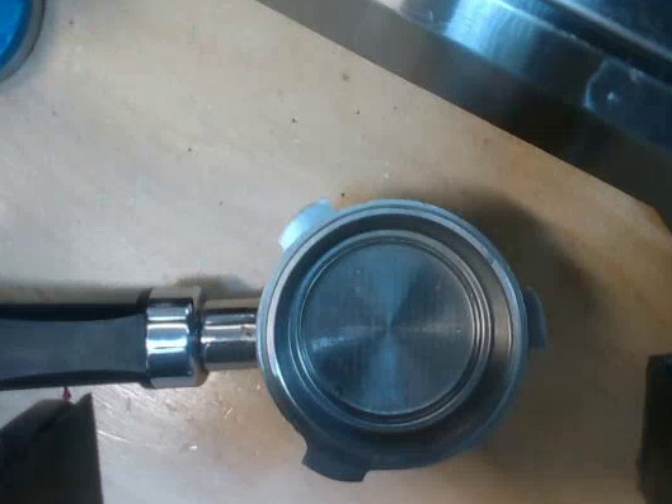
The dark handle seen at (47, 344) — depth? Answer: 8 inches.
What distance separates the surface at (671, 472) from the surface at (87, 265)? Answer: 6 inches.
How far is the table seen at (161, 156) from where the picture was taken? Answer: 8 inches.
